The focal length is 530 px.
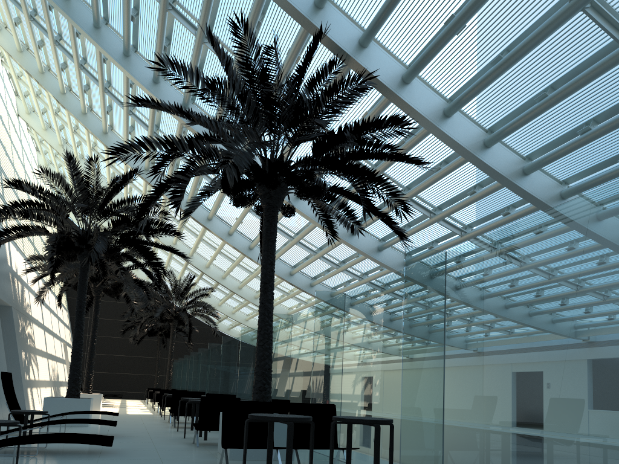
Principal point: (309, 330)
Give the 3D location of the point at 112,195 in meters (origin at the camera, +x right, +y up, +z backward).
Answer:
(-4.96, 3.40, -13.29)

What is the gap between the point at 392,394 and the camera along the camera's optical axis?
6.74 metres

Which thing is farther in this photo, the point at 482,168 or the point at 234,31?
the point at 482,168

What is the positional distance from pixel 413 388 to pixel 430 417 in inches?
14.1

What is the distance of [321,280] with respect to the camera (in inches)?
795

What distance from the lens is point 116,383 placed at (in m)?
36.1

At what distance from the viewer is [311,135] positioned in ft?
26.6

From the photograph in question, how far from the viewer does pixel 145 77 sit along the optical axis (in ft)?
45.5

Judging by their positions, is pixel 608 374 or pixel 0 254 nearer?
pixel 608 374

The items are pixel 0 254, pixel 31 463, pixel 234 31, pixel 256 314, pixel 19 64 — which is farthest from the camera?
pixel 256 314

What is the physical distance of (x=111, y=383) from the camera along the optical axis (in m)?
36.0

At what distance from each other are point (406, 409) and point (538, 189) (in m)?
6.66

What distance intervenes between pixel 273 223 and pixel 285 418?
172 inches

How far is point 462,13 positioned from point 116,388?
33511 mm

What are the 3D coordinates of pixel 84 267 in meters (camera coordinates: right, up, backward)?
(-5.59, 1.55, -13.11)

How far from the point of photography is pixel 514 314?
4.71 m

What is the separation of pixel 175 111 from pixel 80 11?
821cm

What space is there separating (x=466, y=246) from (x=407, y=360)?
4.39 ft

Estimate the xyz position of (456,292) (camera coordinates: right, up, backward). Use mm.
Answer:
(1555, 402, -5590)

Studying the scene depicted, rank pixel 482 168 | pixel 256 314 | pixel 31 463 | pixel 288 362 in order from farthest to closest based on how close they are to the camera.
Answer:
pixel 256 314 → pixel 288 362 → pixel 482 168 → pixel 31 463

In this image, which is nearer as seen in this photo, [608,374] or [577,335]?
[608,374]

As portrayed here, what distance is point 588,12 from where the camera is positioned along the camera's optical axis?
6807mm

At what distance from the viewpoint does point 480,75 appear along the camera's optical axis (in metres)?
8.85
